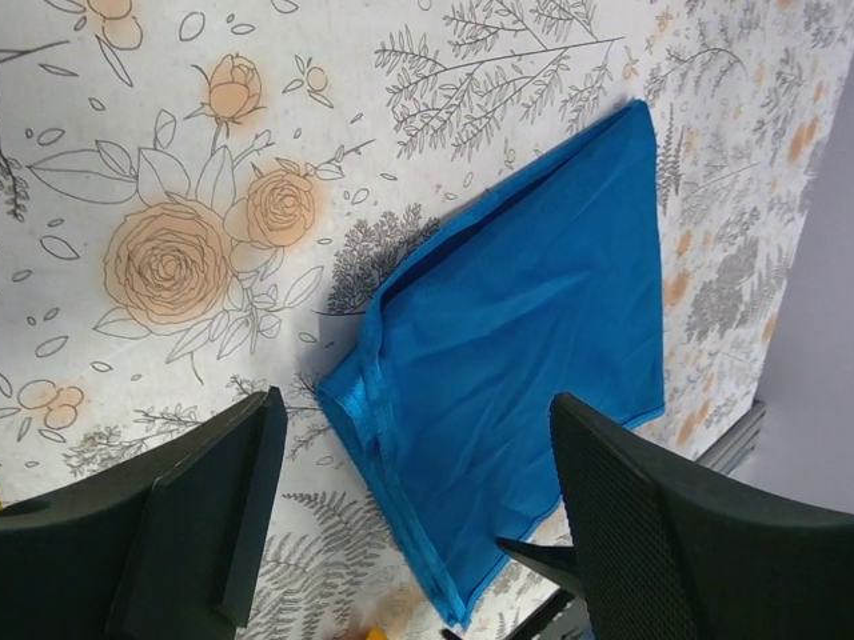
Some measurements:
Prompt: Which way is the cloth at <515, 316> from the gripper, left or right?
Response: From the hand's current position, the cloth at <515, 316> is to the right.

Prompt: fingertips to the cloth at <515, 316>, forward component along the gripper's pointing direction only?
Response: The forward offset of the cloth at <515, 316> from the gripper's fingertips along the gripper's pointing direction is 10.9 centimeters.

